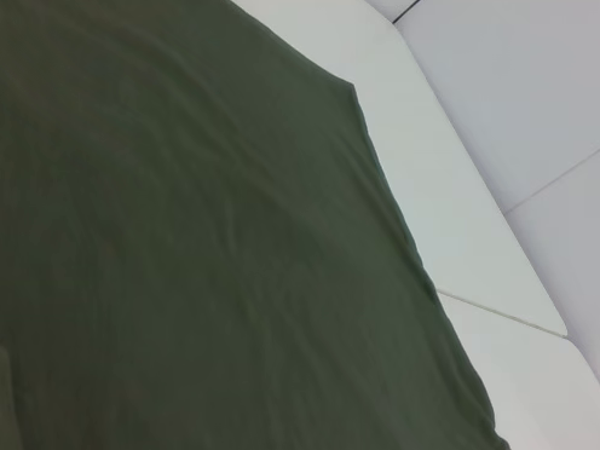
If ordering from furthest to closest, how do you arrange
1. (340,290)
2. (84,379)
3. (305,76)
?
(305,76), (340,290), (84,379)

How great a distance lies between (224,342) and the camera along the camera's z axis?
380 millimetres

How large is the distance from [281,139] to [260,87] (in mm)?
57

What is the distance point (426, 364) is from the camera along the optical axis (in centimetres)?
54.1

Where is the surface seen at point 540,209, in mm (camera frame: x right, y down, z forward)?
(311, -19, 965)

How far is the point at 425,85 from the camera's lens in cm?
109.5

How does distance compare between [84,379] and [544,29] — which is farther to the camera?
[544,29]

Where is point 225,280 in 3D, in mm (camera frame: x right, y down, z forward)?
(-42, 31, 414)

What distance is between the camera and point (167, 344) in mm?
347

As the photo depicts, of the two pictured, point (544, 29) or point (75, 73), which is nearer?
point (75, 73)

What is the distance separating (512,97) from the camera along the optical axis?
1.03 metres

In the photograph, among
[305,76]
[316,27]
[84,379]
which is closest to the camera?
[84,379]

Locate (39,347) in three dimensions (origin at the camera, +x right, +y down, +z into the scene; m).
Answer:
(-0.103, 0.049, 0.291)

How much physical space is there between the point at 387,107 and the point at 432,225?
7.52 inches

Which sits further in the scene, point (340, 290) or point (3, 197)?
point (340, 290)

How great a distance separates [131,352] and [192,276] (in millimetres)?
74

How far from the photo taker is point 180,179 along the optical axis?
1.441 feet

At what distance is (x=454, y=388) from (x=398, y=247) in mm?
135

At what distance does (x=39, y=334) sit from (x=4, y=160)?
91 millimetres

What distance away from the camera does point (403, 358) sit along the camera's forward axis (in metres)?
0.52

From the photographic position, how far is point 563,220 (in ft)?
3.08

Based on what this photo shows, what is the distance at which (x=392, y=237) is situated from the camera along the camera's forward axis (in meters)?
0.63

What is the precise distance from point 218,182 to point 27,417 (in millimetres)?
230
